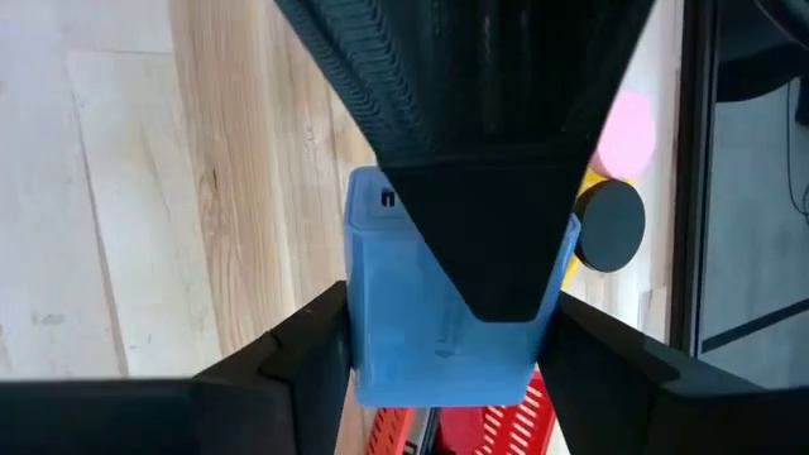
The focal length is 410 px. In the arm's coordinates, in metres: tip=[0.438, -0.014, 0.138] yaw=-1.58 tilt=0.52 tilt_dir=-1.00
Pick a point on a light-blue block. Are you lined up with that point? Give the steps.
Light-blue block: pixel (435, 321)
Where the gripper would land: (445, 300)
Offset right in the picture ≈ -0.015 m
Offset up in the picture ≈ 0.003 m
Picture right, in the arm's axes = (cos(yaw), sin(yaw)) = (cos(-1.58), sin(-1.58)) = (-0.009, -1.000)
Picture up, in the arm's axes = (-sin(yaw), cos(yaw)) = (1.000, -0.009)
Move = offset right · picture right + offset up · picture up = -0.015 · (-0.009, -1.000) + 0.003 · (1.000, -0.009) = (0.003, 0.015) m
Target = tip + move = (0.438, -0.014) + (0.003, 0.015) = (0.441, 0.001) m
Length of the move = √(0.003² + 0.015²) = 0.015 m
Lined up (within 0.02 m)? 0.015 < 0.02, so yes
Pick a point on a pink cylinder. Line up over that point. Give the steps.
Pink cylinder: pixel (625, 133)
Where the gripper would land: (445, 300)
Offset right in the picture ≈ 0.125 m
Offset up in the picture ≈ 0.058 m
Picture right, in the arm's axes = (cos(yaw), sin(yaw)) = (cos(-1.58), sin(-1.58)) = (-0.009, -1.000)
Picture up, in the arm's axes = (-sin(yaw), cos(yaw)) = (1.000, -0.009)
Move = offset right · picture right + offset up · picture up = 0.125 · (-0.009, -1.000) + 0.058 · (1.000, -0.009) = (0.057, -0.126) m
Target = tip + move = (0.438, -0.014) + (0.057, -0.126) = (0.495, -0.140) m
Length of the move = √(0.057² + (-0.126)²) = 0.138 m
Lined up already (within 0.02 m)? 0.138 ≥ 0.02, so no
